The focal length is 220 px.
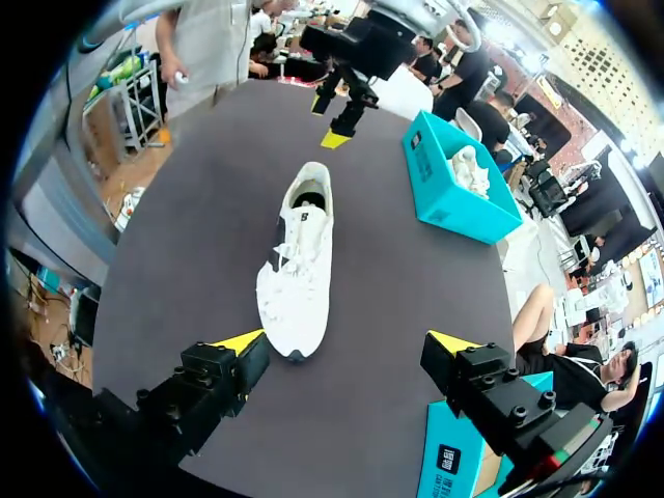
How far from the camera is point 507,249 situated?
1292mm

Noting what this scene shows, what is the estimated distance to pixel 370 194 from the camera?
1.618 feet

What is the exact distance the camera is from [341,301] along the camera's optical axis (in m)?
0.36

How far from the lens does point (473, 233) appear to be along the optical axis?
0.53 m

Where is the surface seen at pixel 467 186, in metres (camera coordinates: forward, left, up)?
(0.553, -0.355, 0.204)

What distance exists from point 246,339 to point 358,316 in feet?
0.92

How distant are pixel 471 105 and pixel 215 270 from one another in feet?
6.90

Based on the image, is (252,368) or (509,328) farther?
(509,328)

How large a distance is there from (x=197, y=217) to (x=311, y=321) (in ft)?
0.95

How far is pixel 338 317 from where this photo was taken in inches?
13.64

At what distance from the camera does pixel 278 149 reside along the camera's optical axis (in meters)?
0.47

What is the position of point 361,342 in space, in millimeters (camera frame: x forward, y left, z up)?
(340, -24, -144)

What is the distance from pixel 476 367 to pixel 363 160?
0.57 m

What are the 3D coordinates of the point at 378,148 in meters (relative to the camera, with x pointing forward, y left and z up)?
(0.594, -0.093, 0.318)

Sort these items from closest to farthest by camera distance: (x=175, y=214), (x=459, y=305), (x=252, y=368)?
(x=252, y=368)
(x=175, y=214)
(x=459, y=305)

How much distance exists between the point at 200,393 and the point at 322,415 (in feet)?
0.97

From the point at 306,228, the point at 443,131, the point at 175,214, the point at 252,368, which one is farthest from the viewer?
the point at 443,131

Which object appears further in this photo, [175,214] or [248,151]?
[248,151]

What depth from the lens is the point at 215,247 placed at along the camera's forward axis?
0.33m

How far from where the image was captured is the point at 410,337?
36.9cm

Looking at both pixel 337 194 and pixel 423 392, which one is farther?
pixel 337 194

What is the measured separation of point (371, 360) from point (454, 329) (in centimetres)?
20.4

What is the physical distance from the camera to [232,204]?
1.218ft
